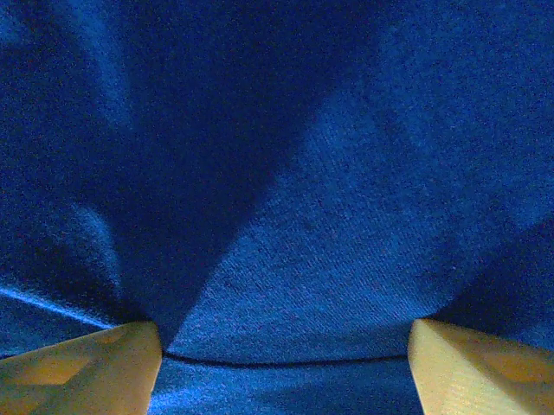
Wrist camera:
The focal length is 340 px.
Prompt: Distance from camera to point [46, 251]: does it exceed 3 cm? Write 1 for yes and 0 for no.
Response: 1

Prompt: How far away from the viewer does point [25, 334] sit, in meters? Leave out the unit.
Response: 0.089

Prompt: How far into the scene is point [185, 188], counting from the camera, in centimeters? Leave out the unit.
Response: 6.6

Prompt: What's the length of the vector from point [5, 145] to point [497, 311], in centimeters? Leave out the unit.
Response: 11.3

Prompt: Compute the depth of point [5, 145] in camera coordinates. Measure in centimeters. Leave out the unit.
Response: 6.1

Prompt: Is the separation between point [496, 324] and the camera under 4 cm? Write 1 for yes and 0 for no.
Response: 0

